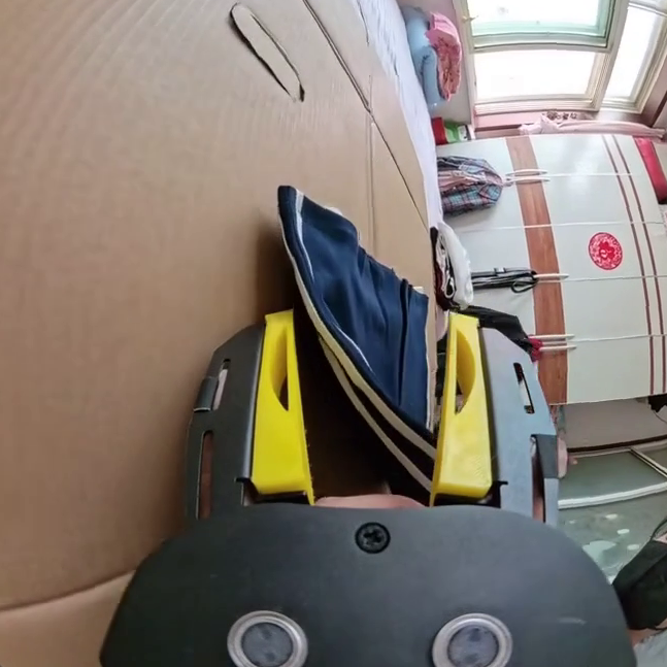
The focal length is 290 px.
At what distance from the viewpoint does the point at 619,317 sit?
271.4 cm

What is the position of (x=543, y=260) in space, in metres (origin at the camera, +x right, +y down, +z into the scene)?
(2.890, -0.984, 3.239)

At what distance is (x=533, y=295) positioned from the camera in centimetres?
331.0

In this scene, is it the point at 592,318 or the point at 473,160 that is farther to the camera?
the point at 473,160

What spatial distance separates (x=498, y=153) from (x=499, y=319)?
268.6 cm

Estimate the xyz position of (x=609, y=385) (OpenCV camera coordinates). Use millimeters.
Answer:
(3776, 805, 2809)

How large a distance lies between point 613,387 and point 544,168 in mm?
3408

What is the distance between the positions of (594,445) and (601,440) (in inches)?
6.39

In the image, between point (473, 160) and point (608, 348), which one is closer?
point (608, 348)

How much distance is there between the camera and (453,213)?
3.780 metres

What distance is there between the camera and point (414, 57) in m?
2.071

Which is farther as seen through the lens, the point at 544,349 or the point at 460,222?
the point at 460,222

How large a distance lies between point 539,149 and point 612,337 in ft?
10.032

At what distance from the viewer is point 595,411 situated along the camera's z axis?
330.5cm

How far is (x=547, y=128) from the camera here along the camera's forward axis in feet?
10.028

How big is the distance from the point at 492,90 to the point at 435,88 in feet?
7.473

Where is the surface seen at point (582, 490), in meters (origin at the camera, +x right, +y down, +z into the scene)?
(4.140, 2.814, 3.351)

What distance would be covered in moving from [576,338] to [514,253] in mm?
1490

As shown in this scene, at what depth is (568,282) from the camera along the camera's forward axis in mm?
3081

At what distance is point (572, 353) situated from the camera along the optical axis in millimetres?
3066

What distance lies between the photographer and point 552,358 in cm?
319.9
